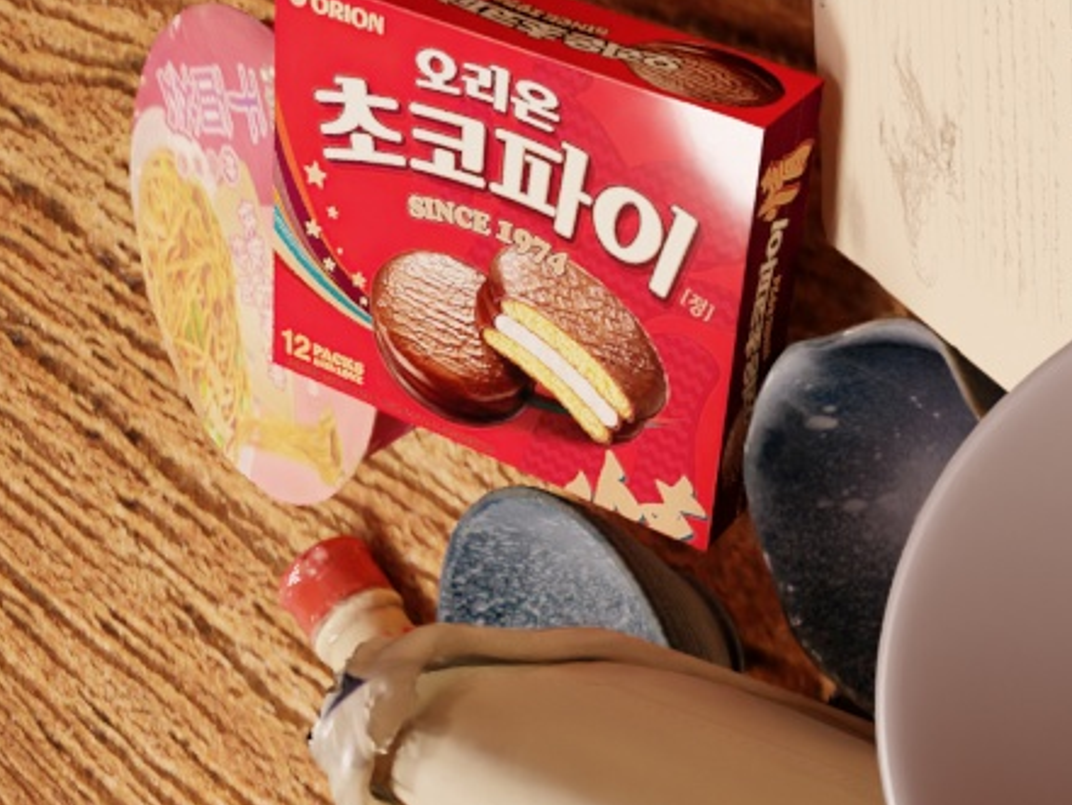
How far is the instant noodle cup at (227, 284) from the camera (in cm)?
79.6
